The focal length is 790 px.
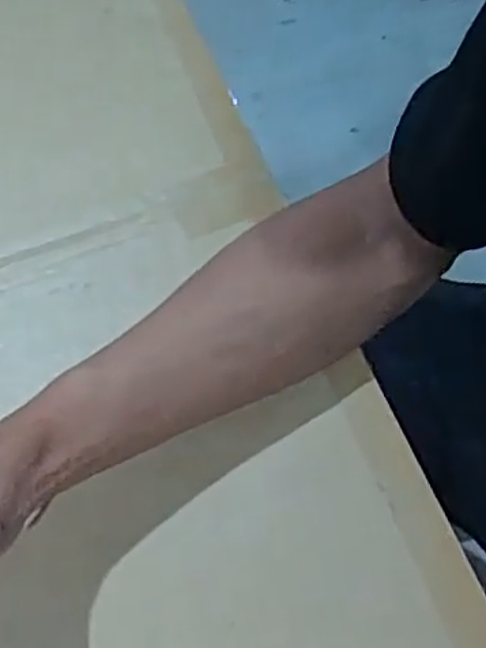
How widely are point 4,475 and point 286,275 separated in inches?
6.60

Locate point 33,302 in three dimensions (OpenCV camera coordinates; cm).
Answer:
(-13.4, -1.4, 49.9)

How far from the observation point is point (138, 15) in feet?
1.92

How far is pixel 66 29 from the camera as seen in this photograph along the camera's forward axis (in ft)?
1.90

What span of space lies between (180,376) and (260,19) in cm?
132.6

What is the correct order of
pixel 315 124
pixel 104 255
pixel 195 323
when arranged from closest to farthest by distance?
pixel 195 323
pixel 104 255
pixel 315 124

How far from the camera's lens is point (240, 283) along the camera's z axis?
1.341 feet

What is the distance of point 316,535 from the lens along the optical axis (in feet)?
1.45

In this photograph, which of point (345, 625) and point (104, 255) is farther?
point (104, 255)

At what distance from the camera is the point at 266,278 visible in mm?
409

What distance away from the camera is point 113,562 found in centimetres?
42.8

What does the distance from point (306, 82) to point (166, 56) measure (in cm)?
96.2

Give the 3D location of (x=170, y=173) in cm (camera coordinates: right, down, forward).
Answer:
(-4.9, -10.2, 52.4)

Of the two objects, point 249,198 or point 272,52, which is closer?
point 249,198

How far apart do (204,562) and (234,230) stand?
0.20 metres

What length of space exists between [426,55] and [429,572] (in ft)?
4.10

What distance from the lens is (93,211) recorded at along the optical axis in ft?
1.68

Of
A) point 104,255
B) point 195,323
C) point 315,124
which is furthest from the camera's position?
point 315,124

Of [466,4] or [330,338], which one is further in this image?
[466,4]

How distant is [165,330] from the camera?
1.329 ft

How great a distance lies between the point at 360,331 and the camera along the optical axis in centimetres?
43.7

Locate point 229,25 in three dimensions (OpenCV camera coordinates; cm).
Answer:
(-2.7, -60.6, 154.8)

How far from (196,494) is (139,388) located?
8.4 centimetres
